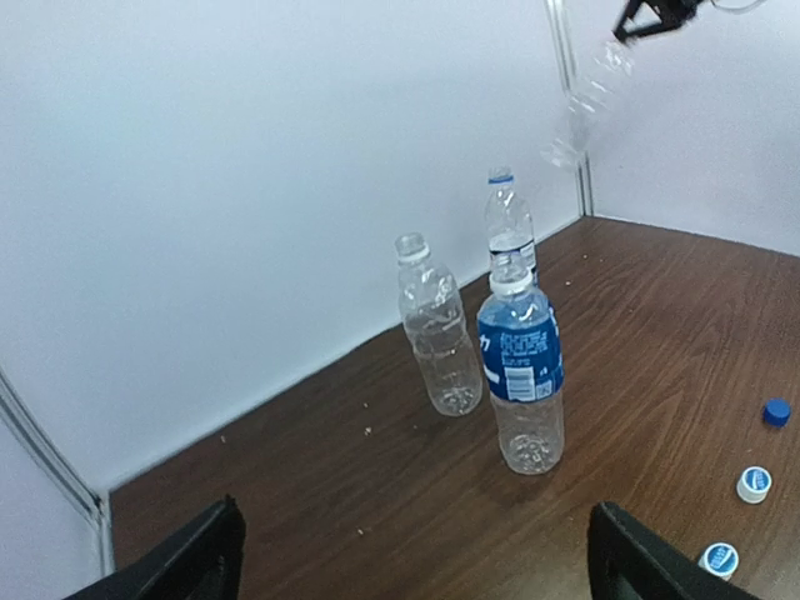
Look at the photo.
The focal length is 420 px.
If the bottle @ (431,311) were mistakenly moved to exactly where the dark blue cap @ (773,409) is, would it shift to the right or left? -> Right.
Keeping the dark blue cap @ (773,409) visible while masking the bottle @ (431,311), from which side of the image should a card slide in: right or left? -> Left.
